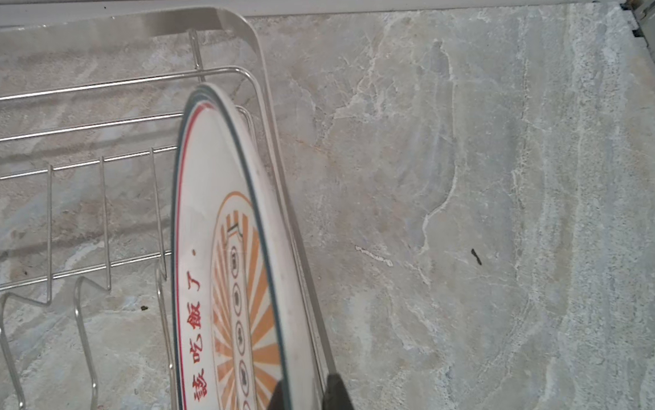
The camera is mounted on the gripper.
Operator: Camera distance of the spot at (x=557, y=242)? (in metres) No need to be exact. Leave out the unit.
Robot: 0.29
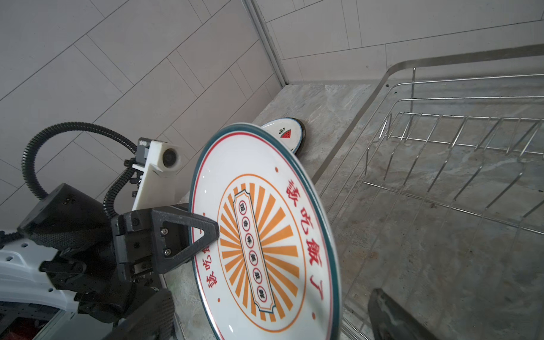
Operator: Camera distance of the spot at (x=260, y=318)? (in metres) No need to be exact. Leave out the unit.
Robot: 0.14
